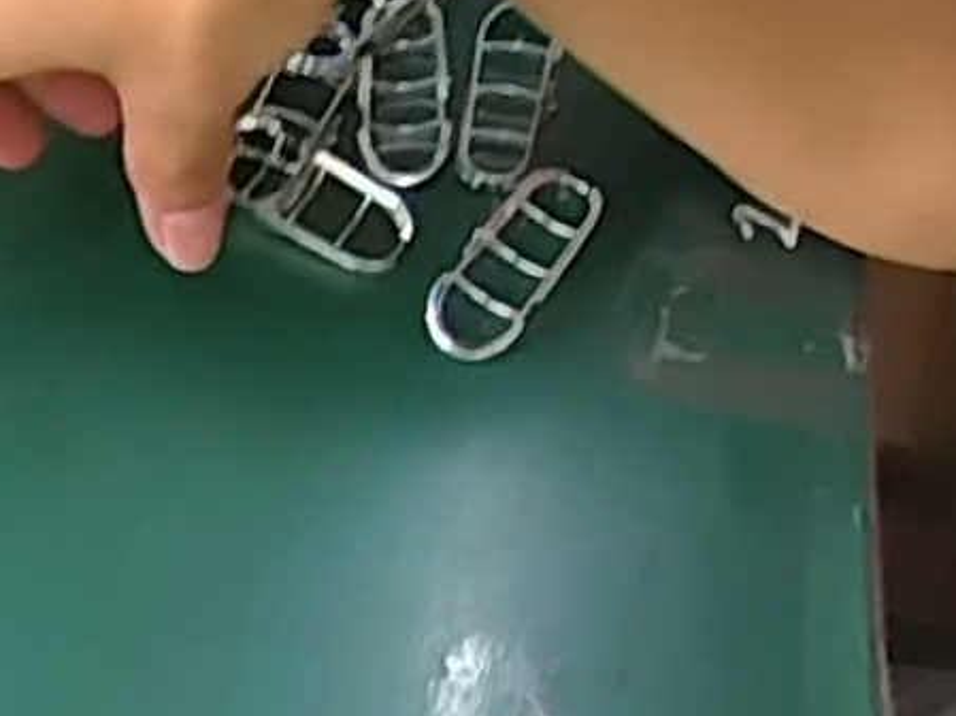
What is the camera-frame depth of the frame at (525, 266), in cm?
35.9
